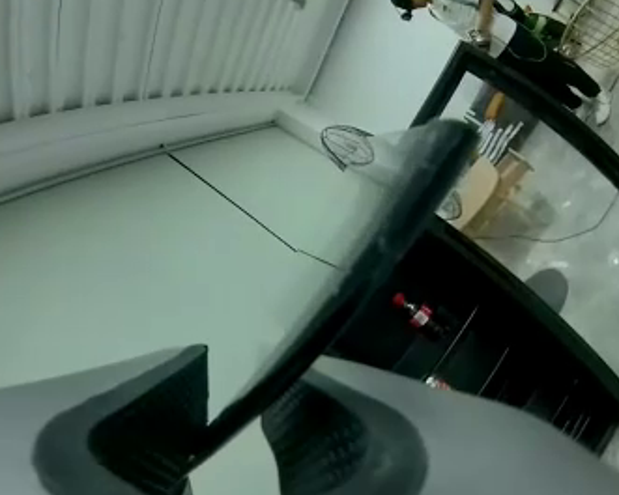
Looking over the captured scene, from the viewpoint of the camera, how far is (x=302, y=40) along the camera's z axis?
2969mm

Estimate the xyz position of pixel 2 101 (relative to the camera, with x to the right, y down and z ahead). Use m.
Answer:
(-1.648, -0.761, 0.840)

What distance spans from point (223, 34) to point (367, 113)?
2135 mm

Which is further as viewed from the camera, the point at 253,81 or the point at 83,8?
the point at 253,81

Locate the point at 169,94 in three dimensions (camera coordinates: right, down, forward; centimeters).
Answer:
(-113.2, -127.5, 193.1)

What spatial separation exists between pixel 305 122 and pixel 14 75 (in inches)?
109.32

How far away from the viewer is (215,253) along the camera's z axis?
4.931ft

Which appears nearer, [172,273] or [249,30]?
[172,273]

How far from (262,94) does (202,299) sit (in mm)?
2666

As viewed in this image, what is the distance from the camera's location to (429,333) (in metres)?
0.70

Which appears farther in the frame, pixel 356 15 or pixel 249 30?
pixel 356 15

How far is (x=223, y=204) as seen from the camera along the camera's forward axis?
1797 mm

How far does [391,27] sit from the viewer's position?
9.504ft

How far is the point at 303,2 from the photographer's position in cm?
252.0

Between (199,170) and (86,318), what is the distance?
53.10 inches

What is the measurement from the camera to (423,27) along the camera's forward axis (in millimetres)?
2778

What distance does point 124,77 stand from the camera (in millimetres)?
1463

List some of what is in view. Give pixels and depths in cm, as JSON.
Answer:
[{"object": "shelf", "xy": [460, 301], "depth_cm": 67.2}]
